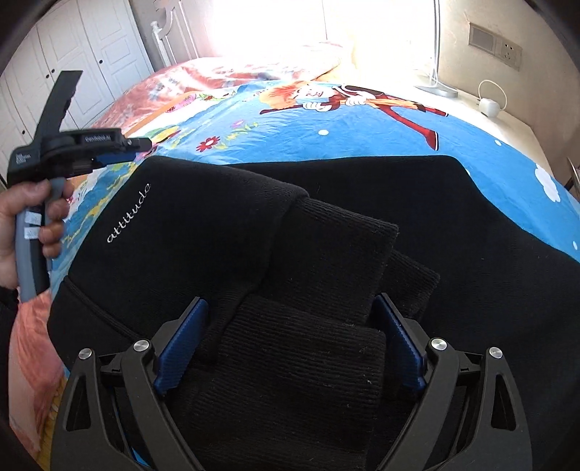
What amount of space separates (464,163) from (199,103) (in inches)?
22.57

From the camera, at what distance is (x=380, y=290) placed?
4.31 inches

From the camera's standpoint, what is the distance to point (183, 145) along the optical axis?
28.8 centimetres

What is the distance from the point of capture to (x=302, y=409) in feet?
0.221

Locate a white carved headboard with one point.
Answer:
(170, 32)

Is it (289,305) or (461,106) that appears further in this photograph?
(461,106)

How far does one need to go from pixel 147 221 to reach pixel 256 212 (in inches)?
3.69

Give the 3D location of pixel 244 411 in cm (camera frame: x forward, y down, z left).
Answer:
(6.7, 6.6, 1.8)

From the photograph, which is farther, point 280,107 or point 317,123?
point 280,107

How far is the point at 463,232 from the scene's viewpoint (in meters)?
0.122

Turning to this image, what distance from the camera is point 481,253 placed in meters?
0.111

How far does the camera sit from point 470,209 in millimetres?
122

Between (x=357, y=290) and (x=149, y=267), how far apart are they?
0.132m

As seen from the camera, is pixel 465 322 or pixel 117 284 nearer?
pixel 465 322

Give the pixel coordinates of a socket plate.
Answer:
(494,45)

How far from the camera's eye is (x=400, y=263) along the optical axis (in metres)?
0.108

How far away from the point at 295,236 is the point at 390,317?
2.40 inches

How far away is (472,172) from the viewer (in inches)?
6.83

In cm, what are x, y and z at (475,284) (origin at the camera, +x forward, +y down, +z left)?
(10.3, 2.8, -11.6)
